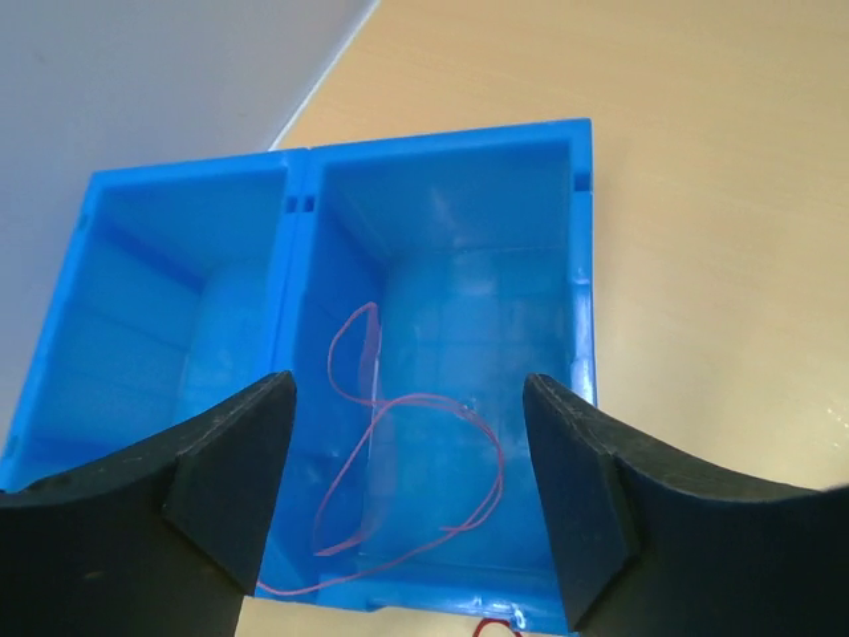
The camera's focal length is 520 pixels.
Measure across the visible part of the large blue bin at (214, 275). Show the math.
Real span ≈ 23.0 cm
Opposite edges: (278, 587), (331, 146)
Span in the image = √((331 − 278)² + (587 − 146)²) = 444 px
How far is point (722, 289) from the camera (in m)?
0.319
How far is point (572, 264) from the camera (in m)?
0.231
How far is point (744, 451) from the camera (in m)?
0.288
